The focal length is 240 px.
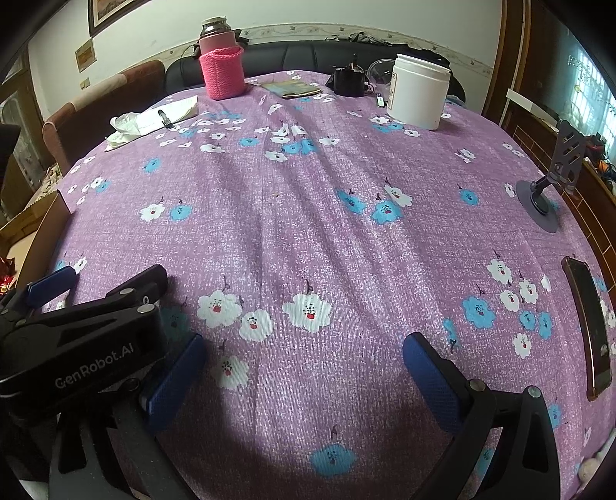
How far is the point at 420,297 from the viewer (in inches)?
4.82

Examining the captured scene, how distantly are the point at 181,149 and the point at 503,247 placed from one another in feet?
1.133

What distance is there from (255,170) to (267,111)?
160 mm

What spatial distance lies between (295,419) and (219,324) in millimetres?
62

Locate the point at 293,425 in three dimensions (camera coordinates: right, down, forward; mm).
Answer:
(-5, 72, 89)

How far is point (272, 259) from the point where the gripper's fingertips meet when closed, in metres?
0.046

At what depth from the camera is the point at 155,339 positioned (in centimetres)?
7.1

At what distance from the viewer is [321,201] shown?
0.546ft

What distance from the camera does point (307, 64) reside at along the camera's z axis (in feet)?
2.999

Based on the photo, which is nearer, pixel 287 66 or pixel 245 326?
pixel 245 326

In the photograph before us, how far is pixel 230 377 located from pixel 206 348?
2.0 centimetres

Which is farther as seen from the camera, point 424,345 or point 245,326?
point 245,326

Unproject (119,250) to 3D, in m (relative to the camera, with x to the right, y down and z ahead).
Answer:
(-0.147, -0.012, 0.146)

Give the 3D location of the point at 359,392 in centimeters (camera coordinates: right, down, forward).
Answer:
(2.6, 5.9, 9.7)

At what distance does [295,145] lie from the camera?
0.691ft

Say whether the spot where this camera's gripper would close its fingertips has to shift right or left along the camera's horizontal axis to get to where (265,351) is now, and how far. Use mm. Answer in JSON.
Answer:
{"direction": "left", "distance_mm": 20}

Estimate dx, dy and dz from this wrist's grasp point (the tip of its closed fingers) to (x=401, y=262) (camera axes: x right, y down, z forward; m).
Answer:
(0.058, -0.038, 0.005)

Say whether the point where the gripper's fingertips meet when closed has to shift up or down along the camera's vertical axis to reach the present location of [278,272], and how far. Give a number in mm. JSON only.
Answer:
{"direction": "up", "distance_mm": 32}

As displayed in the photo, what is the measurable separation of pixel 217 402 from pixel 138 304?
0.193 feet

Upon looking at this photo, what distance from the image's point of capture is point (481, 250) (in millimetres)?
144

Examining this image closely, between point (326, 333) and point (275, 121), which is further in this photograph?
point (275, 121)

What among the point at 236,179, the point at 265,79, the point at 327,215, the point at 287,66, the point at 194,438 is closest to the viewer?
the point at 194,438

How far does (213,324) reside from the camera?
117 mm

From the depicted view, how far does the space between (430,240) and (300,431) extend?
0.469 feet

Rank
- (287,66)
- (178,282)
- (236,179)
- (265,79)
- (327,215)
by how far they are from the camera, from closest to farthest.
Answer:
(178,282) < (327,215) < (236,179) < (265,79) < (287,66)

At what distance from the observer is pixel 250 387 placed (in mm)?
99

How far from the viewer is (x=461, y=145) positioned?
24.6 centimetres
